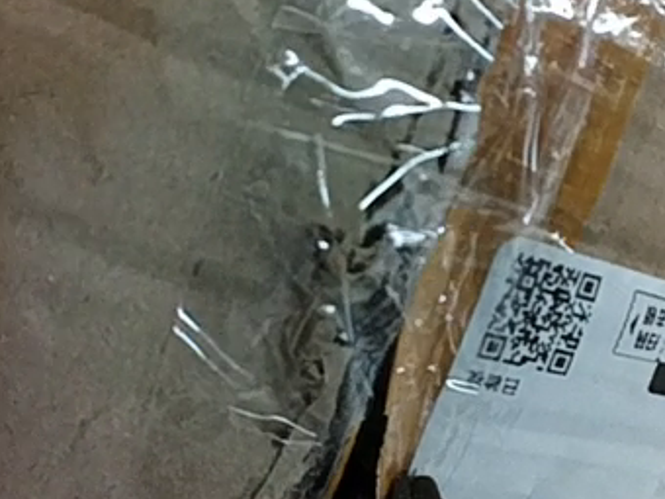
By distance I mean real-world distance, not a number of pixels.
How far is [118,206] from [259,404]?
0.031 m

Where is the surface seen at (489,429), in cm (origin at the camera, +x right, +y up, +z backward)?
(2.2, -2.6, -9.1)

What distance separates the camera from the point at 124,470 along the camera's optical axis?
82 mm

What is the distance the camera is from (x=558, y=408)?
93 millimetres

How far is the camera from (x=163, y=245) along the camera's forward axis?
3.16 inches

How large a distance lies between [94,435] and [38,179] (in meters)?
0.033

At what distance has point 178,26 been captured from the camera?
0.253 ft

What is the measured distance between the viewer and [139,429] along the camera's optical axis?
3.23 inches

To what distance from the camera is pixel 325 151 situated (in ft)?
0.275

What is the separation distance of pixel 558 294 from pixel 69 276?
2.58 inches

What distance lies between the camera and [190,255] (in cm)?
8.1

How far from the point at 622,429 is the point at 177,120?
79mm

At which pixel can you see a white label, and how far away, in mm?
(603, 415), 94 mm

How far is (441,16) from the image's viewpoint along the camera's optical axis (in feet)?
0.272

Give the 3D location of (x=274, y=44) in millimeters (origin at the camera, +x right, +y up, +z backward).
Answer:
(-7, 25, -80)
